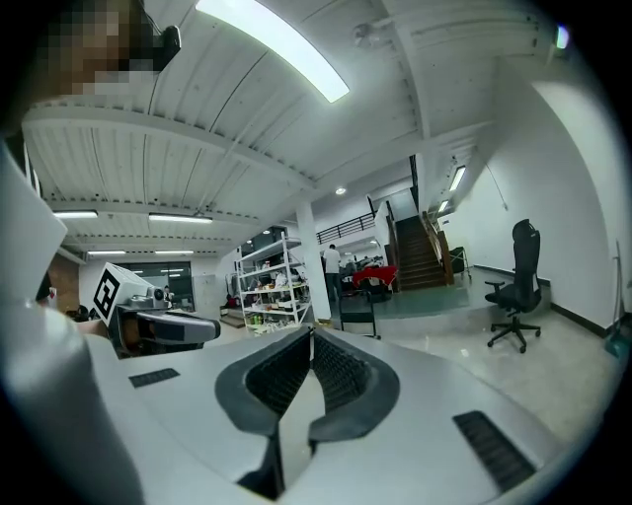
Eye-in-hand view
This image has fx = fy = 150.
Pixel (382, 214) or pixel (291, 310), farther from camera?
1) pixel (382, 214)
2) pixel (291, 310)
Answer: 1) pixel (382, 214)
depth of pixel (246, 234)
1) 7.9 feet
2) 14.4 feet
3) 4.3 feet
Answer: 2) 14.4 feet
Which is the far one, pixel (226, 324) or pixel (283, 164)?
1) pixel (226, 324)
2) pixel (283, 164)
Answer: 1) pixel (226, 324)
